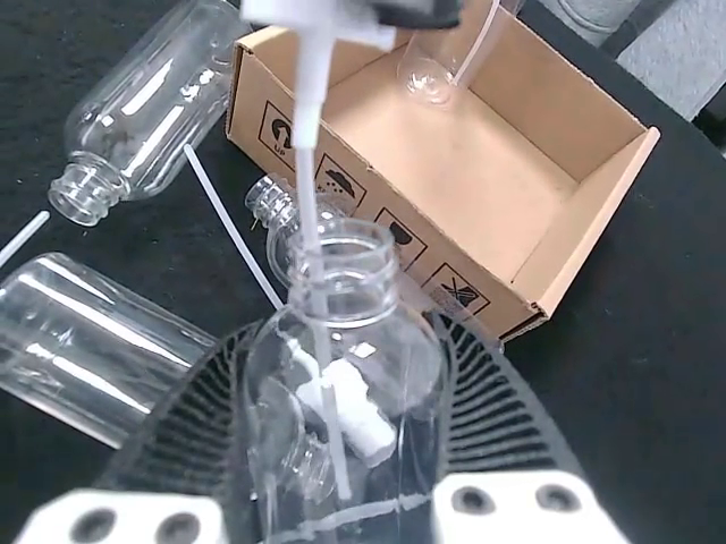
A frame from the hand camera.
### ok so the spot at pixel (682, 244) and the spot at pixel (691, 397), which one is further away from the camera in this shot
Answer in a sentence.
Between the spot at pixel (691, 397) and the spot at pixel (682, 244), the one that lies farther from the camera is the spot at pixel (682, 244).

### How far is the spot at pixel (508, 263) from where the picture was taken? A rough figure will do. Answer in a sentence.
The scene depth at the spot at pixel (508, 263) is 26 centimetres.

### The spot at pixel (585, 243): more than 50 centimetres from the lens or not?
no

### how far is it the spot at pixel (161, 457) to the spot at pixel (22, 380)
A rough figure will do. Answer in a sentence.
The direct distance between the spot at pixel (161, 457) and the spot at pixel (22, 380) works out to 10 centimetres.

### How far off is the spot at pixel (682, 244) from the spot at pixel (691, 397)? A rough figure will do. Answer in a sentence.
The distance of the spot at pixel (691, 397) from the spot at pixel (682, 244) is about 10 centimetres.

### How far does the spot at pixel (22, 380) lie from the point of view of this shot? A rough figure will do. Answer in a sentence.
The camera is separated from the spot at pixel (22, 380) by 16 centimetres.

